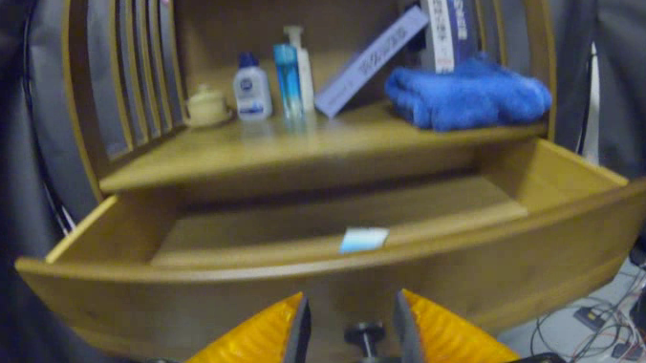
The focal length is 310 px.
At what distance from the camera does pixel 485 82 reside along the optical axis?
0.977ft

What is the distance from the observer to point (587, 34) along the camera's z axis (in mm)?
619

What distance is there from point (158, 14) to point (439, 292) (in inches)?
25.00

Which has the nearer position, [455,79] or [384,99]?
[455,79]

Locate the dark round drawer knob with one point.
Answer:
[364,346]

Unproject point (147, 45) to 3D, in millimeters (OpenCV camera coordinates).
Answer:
(-303, -259, 421)

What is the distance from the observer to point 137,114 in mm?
424

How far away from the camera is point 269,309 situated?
0.407ft

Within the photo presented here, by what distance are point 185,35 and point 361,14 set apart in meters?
0.370

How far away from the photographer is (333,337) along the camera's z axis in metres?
0.157

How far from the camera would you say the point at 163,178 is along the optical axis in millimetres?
300

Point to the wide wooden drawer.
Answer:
[325,290]

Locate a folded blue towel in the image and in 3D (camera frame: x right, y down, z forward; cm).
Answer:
(466, 95), at (14.8, -10.4, 28.9)

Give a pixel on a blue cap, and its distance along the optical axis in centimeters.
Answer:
(247, 61), 50.3 centimeters

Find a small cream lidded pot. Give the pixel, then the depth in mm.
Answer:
[206, 106], 515 mm

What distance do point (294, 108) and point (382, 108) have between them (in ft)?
0.543

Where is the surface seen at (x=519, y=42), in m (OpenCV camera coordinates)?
(0.506, -0.423, 0.625)

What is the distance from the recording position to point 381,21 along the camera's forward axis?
56.9 cm

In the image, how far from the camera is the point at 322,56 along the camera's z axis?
1.939 feet

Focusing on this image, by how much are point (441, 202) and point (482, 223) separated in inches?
2.96

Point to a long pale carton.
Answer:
[371, 61]

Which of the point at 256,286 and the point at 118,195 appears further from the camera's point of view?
the point at 118,195

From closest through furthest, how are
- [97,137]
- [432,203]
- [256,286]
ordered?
[256,286] → [97,137] → [432,203]
